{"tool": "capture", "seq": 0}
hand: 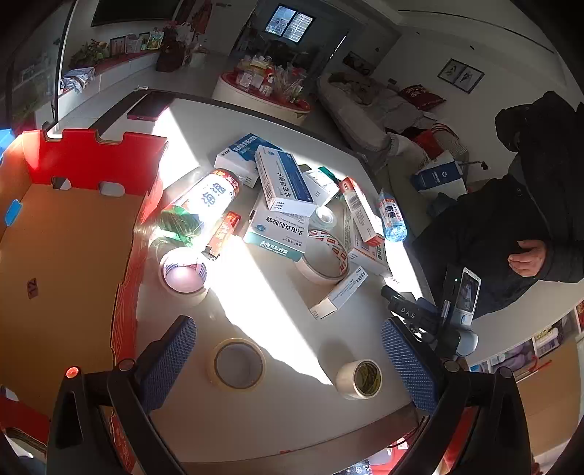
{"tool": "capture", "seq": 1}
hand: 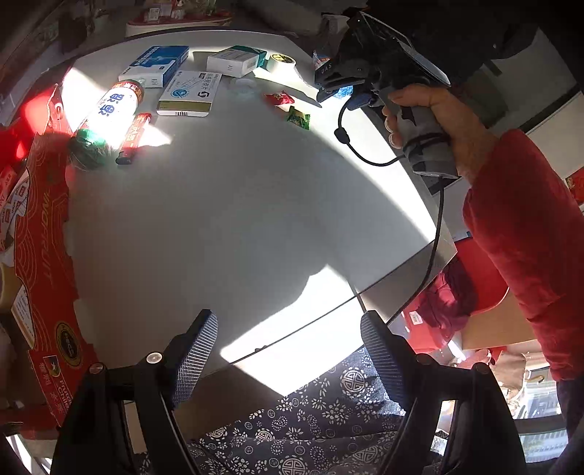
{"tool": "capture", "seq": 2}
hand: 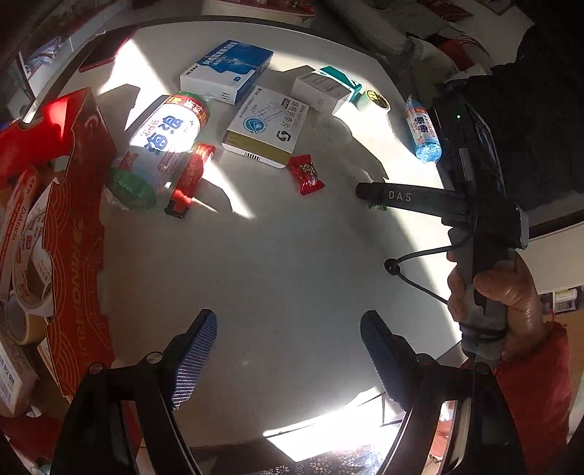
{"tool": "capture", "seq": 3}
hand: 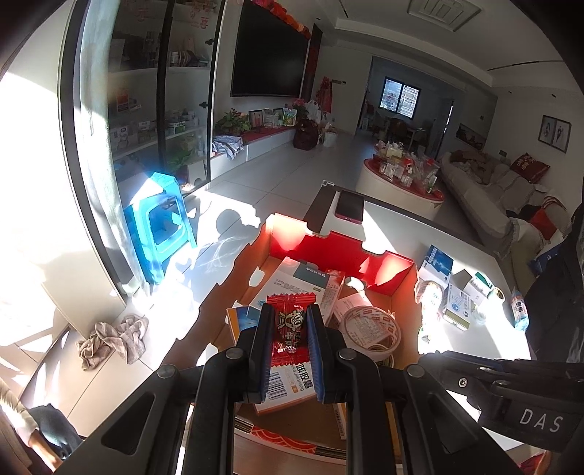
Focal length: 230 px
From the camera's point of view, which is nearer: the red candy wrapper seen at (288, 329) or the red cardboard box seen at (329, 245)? the red candy wrapper
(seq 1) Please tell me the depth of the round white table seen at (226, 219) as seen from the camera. approximately 199 millimeters
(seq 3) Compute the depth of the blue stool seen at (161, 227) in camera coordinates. approximately 1134 millimeters
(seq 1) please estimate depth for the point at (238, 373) approximately 161 millimeters
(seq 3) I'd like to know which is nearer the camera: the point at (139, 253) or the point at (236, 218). the point at (139, 253)
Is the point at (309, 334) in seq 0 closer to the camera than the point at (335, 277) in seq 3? yes
